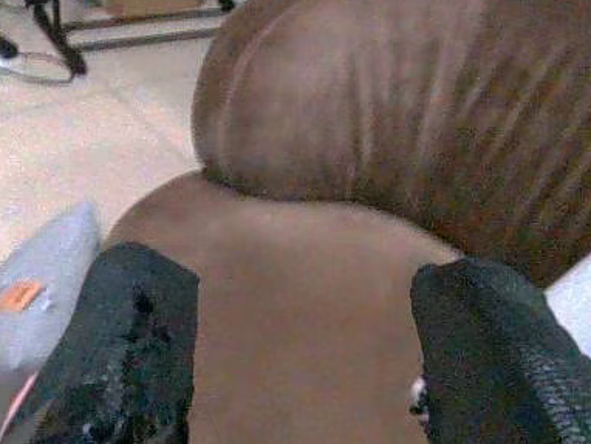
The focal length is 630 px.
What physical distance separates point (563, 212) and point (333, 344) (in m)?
0.313

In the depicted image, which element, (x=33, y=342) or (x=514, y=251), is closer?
(x=33, y=342)

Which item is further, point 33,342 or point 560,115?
point 560,115

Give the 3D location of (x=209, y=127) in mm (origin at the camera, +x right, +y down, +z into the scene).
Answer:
(-108, -118, 791)

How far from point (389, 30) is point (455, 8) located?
0.084 metres

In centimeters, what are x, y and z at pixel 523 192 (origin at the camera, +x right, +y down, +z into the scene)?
(26.8, -3.4, 76.0)

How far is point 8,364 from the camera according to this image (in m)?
0.615

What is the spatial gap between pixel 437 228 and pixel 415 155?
10.4 centimetres

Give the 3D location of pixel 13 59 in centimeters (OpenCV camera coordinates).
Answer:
(-74.0, -42.6, 160.9)

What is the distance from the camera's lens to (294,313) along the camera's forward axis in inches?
25.93

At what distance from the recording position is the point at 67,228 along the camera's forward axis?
2.500 ft

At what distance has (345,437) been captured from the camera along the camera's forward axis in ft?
1.844

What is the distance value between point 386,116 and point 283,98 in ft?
0.442

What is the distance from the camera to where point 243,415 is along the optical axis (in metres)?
0.563

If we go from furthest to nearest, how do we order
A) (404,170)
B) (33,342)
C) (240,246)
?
(404,170) > (240,246) > (33,342)

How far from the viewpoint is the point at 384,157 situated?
0.830 metres

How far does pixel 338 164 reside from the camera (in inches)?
32.79

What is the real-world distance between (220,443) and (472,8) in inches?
22.58

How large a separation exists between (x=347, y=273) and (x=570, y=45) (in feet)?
1.183

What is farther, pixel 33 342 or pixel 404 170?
pixel 404 170

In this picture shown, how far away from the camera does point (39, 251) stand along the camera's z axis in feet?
2.404

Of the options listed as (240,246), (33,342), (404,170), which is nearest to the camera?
(33,342)

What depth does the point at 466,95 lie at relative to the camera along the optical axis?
780mm
